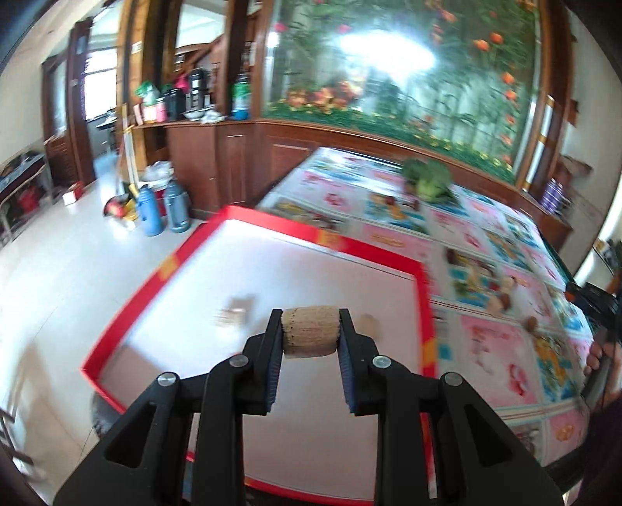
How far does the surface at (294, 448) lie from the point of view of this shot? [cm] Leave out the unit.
12.5
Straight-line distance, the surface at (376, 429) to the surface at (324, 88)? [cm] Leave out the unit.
147.7
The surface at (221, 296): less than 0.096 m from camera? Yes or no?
No.
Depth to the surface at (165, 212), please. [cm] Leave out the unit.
149.7
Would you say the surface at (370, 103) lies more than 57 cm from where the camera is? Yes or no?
Yes.
